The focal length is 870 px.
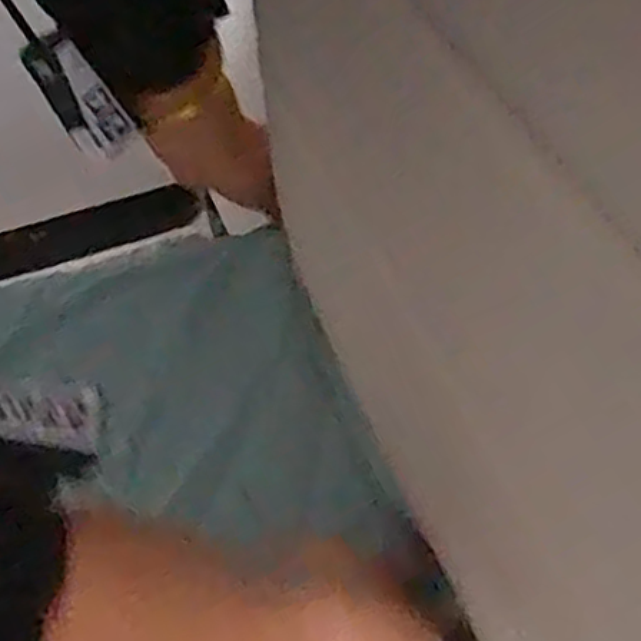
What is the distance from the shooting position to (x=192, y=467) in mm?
406

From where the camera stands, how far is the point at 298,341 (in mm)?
460

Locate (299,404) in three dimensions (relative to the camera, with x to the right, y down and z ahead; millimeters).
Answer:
(-11, 42, 438)

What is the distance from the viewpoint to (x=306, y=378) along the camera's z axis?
447mm

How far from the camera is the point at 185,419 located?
0.422 meters

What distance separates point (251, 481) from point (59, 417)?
0.135 meters

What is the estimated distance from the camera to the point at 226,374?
443 mm

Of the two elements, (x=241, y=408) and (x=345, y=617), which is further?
(x=241, y=408)

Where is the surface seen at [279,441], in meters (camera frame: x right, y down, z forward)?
(-0.020, 0.058, 0.423)

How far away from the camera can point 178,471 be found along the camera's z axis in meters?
0.403

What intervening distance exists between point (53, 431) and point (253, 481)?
140 mm

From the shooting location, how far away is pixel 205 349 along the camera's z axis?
45.0cm

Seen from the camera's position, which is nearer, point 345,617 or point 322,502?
point 345,617

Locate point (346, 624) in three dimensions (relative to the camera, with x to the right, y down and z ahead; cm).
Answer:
(0.9, 10.1, 29.6)

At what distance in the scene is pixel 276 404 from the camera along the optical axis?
436 mm

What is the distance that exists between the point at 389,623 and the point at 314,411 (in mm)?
147

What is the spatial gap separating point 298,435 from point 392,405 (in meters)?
0.071

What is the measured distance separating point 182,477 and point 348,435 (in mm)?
83

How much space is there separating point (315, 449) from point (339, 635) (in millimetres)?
134

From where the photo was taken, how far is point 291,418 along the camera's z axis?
43.2 cm
